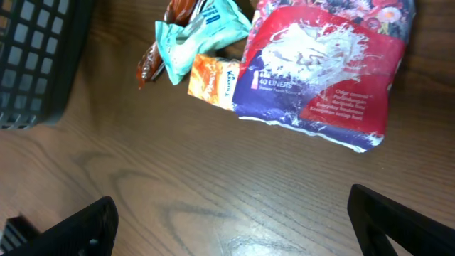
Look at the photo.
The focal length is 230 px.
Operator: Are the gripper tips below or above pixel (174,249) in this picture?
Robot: Above.
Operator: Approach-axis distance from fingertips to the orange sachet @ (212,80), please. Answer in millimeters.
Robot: About 185 mm.
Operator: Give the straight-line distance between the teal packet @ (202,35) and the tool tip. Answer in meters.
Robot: About 0.223 m.
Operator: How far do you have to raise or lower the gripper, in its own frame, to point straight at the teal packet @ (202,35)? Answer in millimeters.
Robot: 56 mm up.
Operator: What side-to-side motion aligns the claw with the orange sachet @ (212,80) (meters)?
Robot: 0.015 m left.
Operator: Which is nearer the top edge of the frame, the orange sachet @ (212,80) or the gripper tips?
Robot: The orange sachet @ (212,80).
